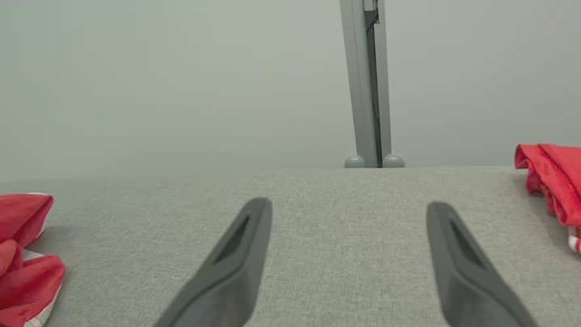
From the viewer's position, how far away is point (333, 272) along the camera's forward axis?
0.267 m

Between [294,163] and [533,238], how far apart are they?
54.8 cm

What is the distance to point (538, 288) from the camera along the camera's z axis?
0.218 meters

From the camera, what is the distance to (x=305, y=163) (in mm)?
772

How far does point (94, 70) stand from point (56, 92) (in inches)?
4.65

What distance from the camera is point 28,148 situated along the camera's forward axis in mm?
989

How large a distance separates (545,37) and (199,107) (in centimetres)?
60.1

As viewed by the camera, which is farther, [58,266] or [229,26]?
[229,26]

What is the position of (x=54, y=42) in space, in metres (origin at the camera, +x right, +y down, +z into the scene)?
(-0.440, -0.227, 0.830)

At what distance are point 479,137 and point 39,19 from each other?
0.829 m

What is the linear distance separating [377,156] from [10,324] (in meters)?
0.598

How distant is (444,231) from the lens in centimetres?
8.9

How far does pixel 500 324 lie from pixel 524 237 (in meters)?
0.241

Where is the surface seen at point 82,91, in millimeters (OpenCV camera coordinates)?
(-409, -140, 864)

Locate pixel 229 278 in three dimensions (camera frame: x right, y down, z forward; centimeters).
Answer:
(-1.2, 2.3, 8.1)

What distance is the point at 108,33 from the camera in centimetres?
78.2

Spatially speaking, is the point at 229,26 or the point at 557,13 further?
the point at 229,26

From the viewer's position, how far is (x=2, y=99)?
943 mm

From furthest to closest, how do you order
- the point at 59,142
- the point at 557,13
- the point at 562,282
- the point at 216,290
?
the point at 59,142 > the point at 557,13 > the point at 562,282 > the point at 216,290

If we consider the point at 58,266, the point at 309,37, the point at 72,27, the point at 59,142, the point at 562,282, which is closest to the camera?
the point at 562,282

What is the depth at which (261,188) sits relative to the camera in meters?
0.420

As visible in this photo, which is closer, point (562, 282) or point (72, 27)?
point (562, 282)

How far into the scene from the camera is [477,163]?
26.11 inches
